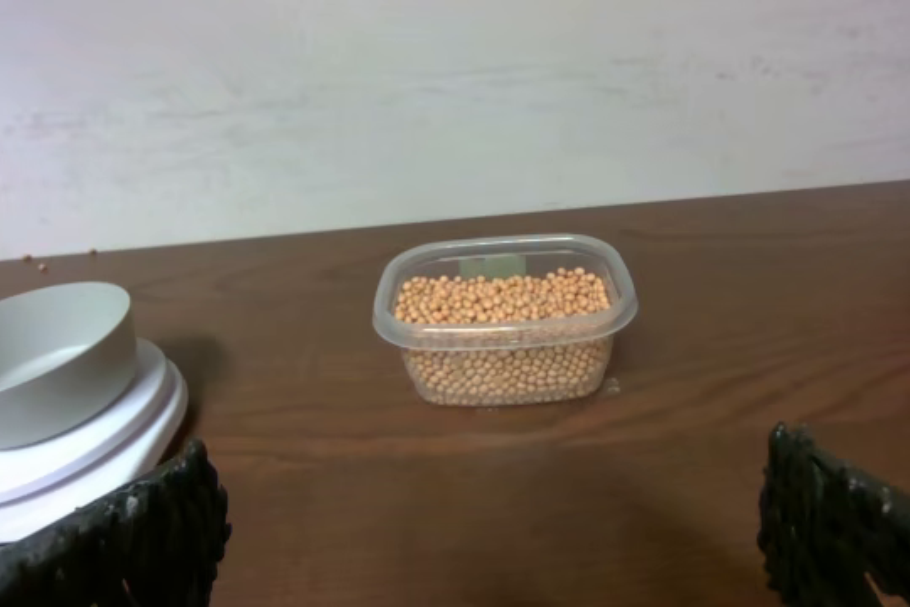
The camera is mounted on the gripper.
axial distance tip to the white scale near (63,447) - 16.3 centimeters.
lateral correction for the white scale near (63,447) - Left.
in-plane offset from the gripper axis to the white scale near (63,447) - 22.9 centimeters to the left / 12.5 centimeters down.
